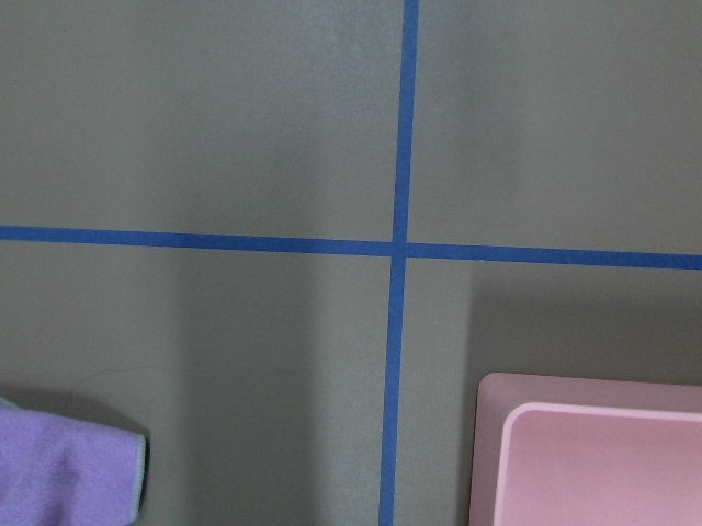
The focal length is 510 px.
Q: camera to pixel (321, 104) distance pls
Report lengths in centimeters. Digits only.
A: 35.1
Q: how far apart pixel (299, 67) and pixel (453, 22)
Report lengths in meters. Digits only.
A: 0.109
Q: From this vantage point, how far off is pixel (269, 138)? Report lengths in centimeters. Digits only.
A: 35.2
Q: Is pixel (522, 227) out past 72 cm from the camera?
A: No
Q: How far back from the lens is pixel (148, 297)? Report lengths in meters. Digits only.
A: 0.358
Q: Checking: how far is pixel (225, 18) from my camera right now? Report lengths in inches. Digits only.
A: 13.9
